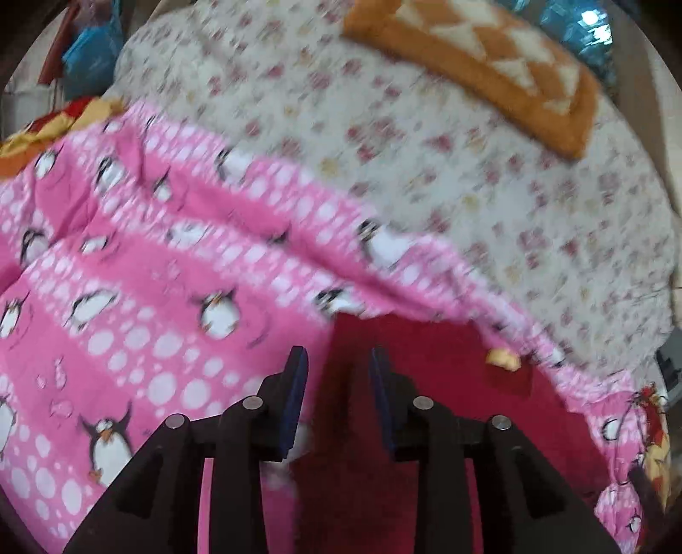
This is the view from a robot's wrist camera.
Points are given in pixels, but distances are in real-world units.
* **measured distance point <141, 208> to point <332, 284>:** 25.4 centimeters
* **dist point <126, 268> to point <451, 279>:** 32.7 centimeters
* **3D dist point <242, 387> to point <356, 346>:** 9.3 centimeters
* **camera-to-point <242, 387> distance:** 15.1 centimeters
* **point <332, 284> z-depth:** 26.2 centimeters
